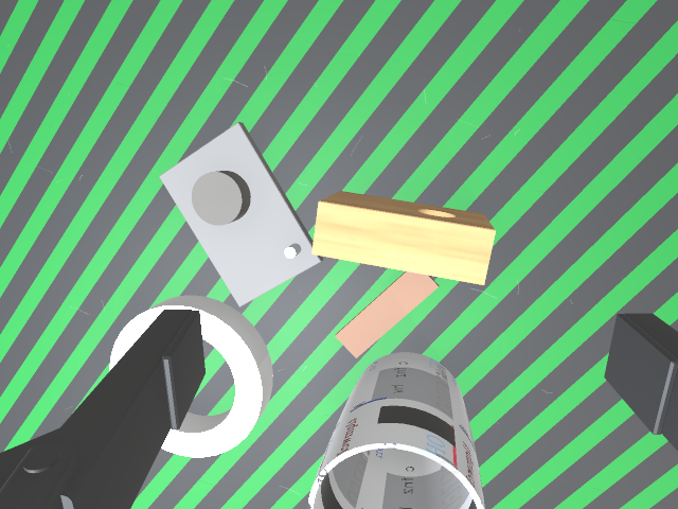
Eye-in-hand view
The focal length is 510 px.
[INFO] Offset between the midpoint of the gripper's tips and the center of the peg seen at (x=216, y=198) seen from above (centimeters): 13.0
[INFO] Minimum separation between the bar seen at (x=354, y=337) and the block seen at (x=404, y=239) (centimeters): 0.9
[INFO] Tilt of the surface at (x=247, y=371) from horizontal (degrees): 0
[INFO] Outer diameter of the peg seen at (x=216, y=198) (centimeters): 3.4
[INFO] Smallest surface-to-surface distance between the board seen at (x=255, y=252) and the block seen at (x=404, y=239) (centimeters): 1.5
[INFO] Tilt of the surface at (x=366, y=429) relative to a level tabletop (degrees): 90
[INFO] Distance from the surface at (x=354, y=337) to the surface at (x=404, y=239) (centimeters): 10.6
